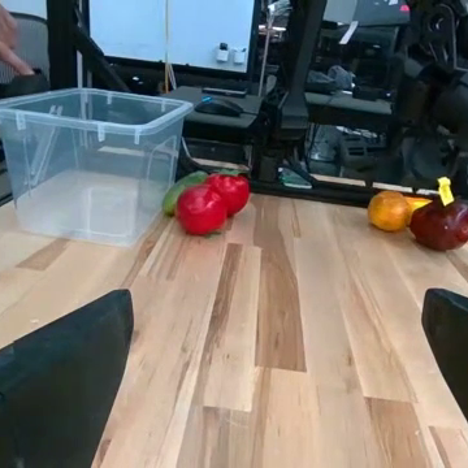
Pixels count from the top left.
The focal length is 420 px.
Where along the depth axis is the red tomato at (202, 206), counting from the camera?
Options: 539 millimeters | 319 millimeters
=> 539 millimeters
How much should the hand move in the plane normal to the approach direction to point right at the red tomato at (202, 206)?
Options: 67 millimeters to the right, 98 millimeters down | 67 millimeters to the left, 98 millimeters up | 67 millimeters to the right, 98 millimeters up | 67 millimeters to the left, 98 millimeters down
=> 67 millimeters to the left, 98 millimeters down
